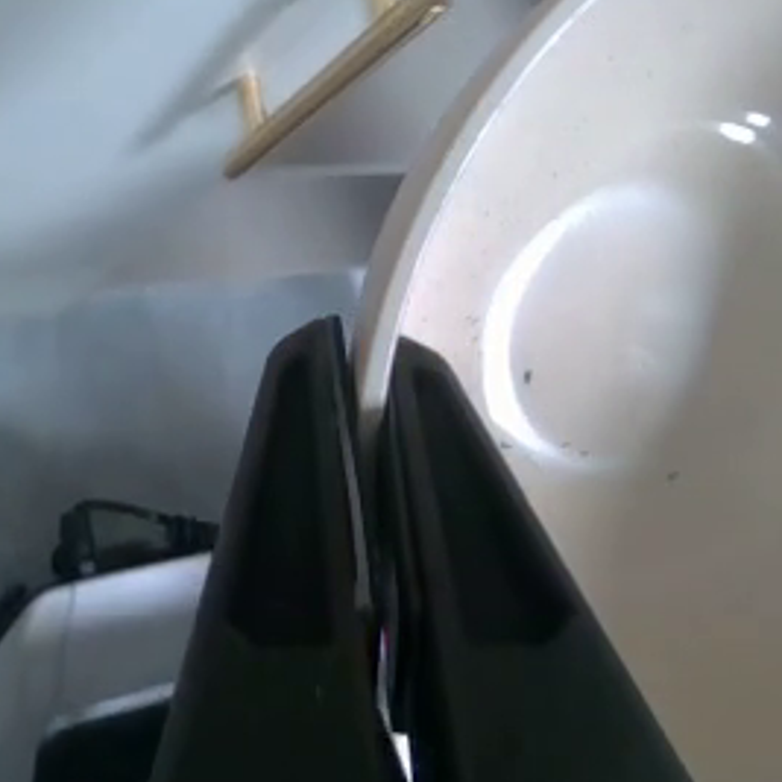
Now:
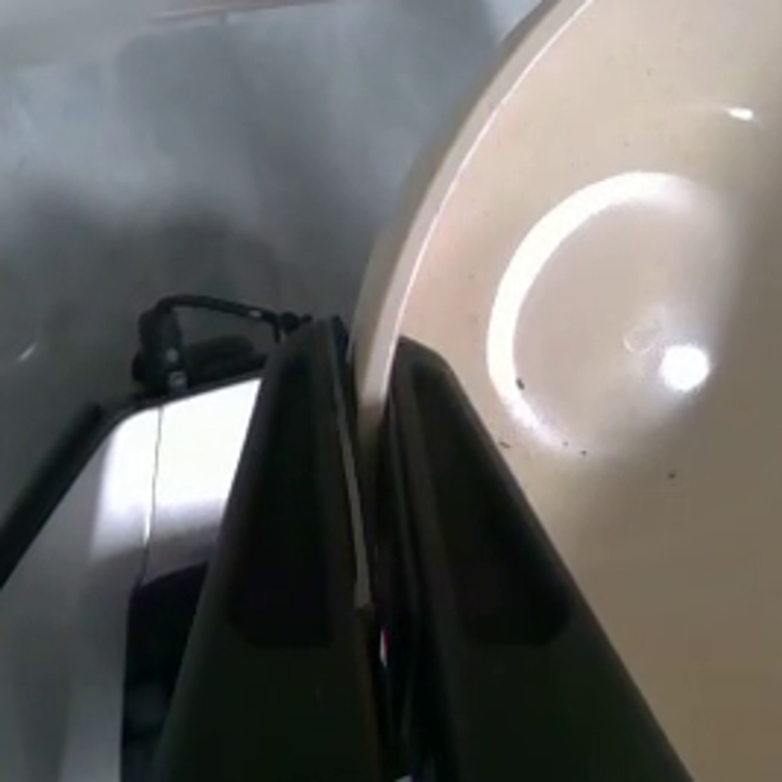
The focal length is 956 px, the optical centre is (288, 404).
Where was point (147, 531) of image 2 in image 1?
[64, 685]
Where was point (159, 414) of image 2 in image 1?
[71, 593]
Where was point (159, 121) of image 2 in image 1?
[86, 366]
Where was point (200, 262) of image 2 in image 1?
[113, 480]
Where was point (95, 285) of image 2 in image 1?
[23, 497]
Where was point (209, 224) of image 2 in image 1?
[122, 449]
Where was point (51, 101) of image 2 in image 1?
out of view
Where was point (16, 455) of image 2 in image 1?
out of view
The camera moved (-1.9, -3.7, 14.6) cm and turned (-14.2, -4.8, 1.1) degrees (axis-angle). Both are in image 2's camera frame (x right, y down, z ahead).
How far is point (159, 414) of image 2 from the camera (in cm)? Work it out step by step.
Match in image 1: (71, 593)
Lens distortion: small
With the camera's turn undone = (71, 593) rotated by (14.2, 4.8, -1.1) degrees = (159, 356)
Shift in y = 356 - 414 = -58 px
Pixels from centre = 356 - 404 = -48 px
Depth = (focal length * move down - pixels from centre * move ahead) / shift = (956 * (-3.7) - (-48) * 14.6) / (-58) = (-3537.2 - (-700.8)) / (-58) = -2836.4 / (-58) = 48.9 cm
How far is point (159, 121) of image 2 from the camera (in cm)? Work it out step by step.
Match in image 1: (86, 366)
Lens distortion: small
With the camera's turn undone = (86, 366) rotated by (14.2, 4.8, -1.1) degrees = (159, 127)
Shift in y = 127 - 121 = 6 px, too small to triangulate
Depth by eye ≈ 69.8 cm
